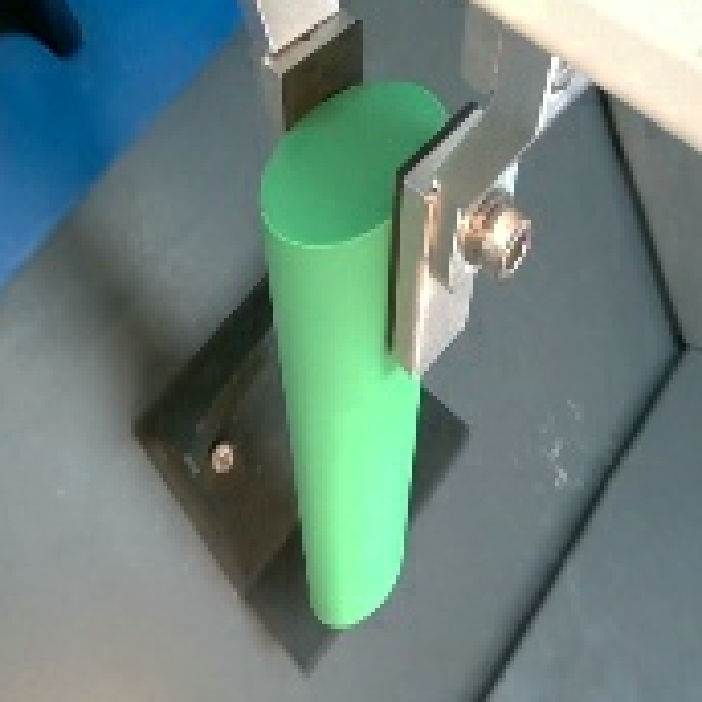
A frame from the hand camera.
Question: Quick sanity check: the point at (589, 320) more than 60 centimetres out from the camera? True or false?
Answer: False.

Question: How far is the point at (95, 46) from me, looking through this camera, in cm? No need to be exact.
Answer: 21

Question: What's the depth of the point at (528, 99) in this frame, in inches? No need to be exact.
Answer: 4

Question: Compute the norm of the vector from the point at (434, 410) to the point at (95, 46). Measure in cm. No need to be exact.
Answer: 20

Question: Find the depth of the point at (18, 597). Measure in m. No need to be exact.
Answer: 0.24

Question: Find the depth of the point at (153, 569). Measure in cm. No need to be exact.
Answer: 27

